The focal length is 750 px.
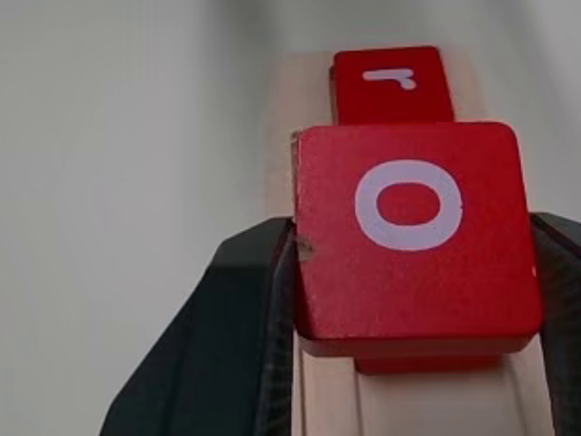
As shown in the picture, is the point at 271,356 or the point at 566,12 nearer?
the point at 271,356

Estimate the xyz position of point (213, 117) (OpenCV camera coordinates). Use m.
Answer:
(-0.023, -0.031, 0.225)

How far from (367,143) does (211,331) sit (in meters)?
0.042

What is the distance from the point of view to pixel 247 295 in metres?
0.077

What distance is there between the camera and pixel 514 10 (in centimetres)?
24.1

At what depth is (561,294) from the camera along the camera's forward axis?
0.281ft

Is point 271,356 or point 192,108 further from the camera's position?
point 192,108

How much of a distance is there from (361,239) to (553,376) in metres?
0.029

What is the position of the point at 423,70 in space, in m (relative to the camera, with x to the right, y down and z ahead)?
(0.034, -0.038, 0.185)

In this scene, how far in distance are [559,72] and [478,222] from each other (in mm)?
149

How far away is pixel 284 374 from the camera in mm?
76

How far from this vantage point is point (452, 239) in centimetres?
9.4

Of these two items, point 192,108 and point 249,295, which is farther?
point 192,108

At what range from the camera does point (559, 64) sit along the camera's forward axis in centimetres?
22.6

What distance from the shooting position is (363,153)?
0.336ft

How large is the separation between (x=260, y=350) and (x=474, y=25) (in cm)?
19.5

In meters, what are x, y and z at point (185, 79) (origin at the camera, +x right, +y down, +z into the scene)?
(-0.033, -0.044, 0.235)

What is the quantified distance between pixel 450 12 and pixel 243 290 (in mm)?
191

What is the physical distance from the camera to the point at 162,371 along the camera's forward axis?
0.230 ft

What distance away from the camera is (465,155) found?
0.331ft

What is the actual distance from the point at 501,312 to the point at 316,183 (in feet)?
0.097
